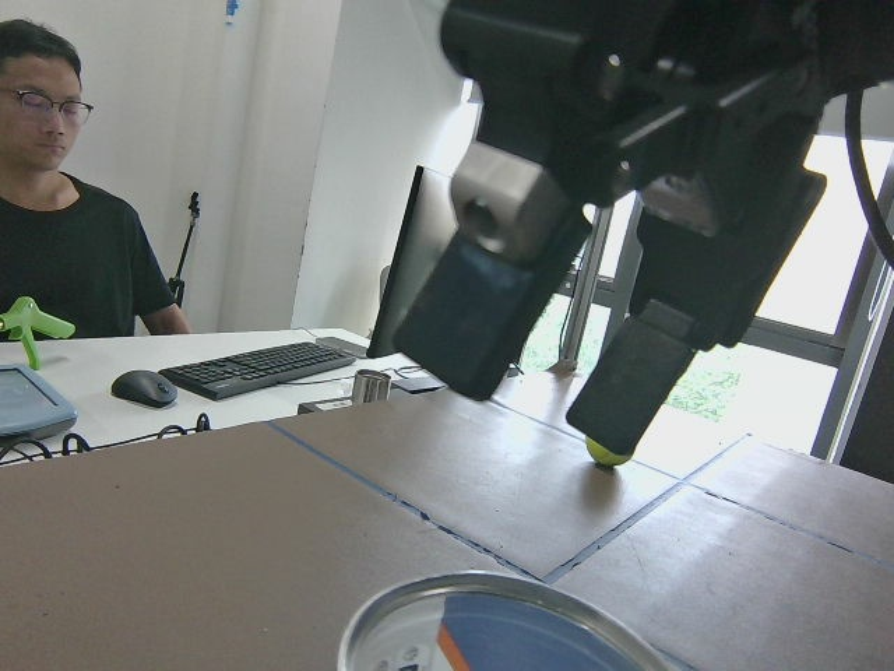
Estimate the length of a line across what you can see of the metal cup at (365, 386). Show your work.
True span ≈ 5.6 cm
Edge pixels: (352, 386), (389, 386)
Span in pixels = 389 - 352 = 37 px
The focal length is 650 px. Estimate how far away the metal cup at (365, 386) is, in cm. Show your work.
Distance = focal length · true span / span in pixels = 650 · 5.6 / 37 = 98.4 cm
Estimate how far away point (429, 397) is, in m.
1.031
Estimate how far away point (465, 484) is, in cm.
73.5
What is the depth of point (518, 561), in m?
0.592
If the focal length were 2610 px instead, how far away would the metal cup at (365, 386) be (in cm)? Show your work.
Distance = focal length · true span / span in pixels = 2610 · 5.6 / 37 = 395.0 cm
